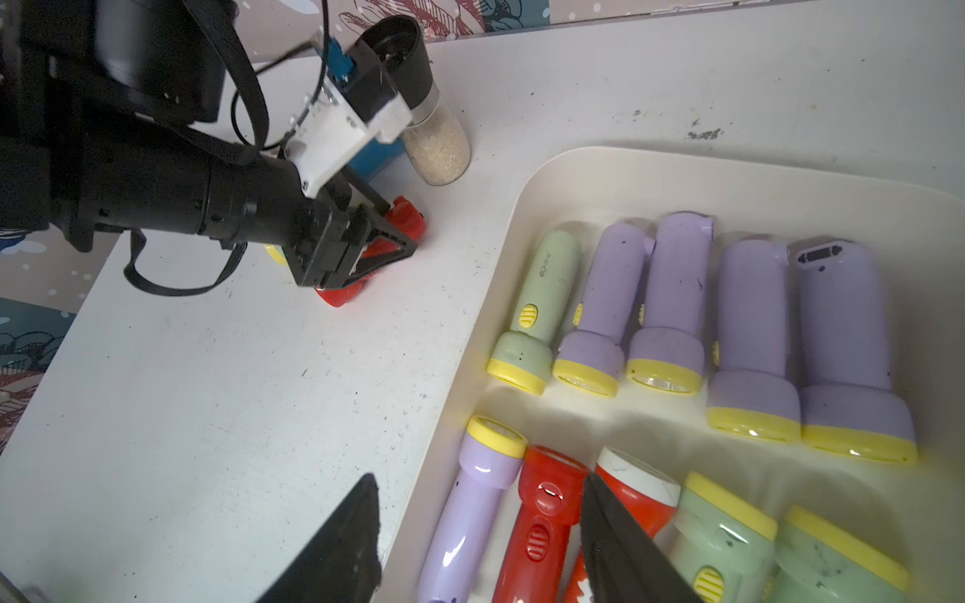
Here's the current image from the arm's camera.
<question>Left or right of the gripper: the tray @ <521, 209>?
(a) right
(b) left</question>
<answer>(a) right</answer>
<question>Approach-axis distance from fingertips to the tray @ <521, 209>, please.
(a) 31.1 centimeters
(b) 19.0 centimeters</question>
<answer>(b) 19.0 centimeters</answer>
